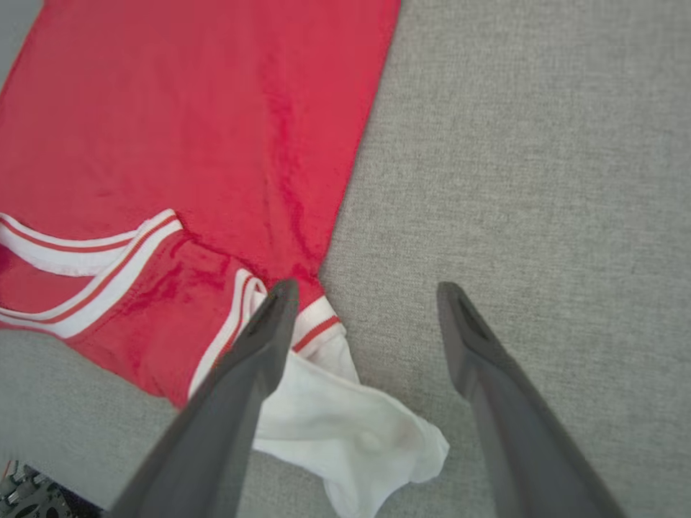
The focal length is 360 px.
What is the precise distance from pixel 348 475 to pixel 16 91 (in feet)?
1.205

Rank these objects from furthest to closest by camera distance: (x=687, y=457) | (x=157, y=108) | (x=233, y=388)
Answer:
(x=157, y=108) → (x=687, y=457) → (x=233, y=388)

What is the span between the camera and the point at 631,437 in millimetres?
125

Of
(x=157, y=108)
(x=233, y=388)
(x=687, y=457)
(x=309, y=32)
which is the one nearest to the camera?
(x=233, y=388)

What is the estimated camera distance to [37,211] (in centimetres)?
22.9

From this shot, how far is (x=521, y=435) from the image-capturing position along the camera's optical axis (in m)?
0.062

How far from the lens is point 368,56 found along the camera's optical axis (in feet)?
0.586

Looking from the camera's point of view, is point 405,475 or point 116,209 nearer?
point 405,475

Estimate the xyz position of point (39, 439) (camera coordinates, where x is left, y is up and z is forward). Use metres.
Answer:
(0.191, -0.112, 0.215)

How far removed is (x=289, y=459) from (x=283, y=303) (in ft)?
0.266

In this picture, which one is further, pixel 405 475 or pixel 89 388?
pixel 89 388

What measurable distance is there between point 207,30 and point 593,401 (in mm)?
282

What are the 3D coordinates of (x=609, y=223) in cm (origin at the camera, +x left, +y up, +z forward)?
(-10.7, 1.5, 13.9)

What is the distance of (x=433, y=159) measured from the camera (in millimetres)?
163

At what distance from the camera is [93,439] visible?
0.654 feet

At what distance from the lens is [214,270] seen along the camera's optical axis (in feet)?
0.582

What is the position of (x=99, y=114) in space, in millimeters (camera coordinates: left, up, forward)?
(162, 96, 231)

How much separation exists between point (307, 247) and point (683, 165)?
162mm

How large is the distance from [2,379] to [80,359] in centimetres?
8.2

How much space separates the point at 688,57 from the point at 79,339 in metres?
0.324

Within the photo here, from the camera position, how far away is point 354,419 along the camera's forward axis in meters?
0.126

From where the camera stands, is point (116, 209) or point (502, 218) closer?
point (502, 218)

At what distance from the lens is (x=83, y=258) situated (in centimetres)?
20.6
